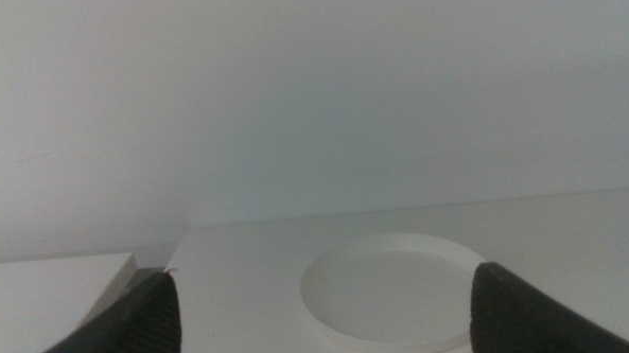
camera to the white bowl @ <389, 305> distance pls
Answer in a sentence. Seen from the camera, the white bowl @ <389, 305> lies at a depth of 456 mm.
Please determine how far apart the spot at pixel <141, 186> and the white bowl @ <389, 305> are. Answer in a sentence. In the real scene, the spot at pixel <141, 186> and the white bowl @ <389, 305> are separated by 373 mm, point to point.
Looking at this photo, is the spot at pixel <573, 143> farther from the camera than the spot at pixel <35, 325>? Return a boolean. true
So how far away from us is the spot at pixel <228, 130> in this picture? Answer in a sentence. The camera sees the spot at pixel <228, 130> at a depth of 618 mm.
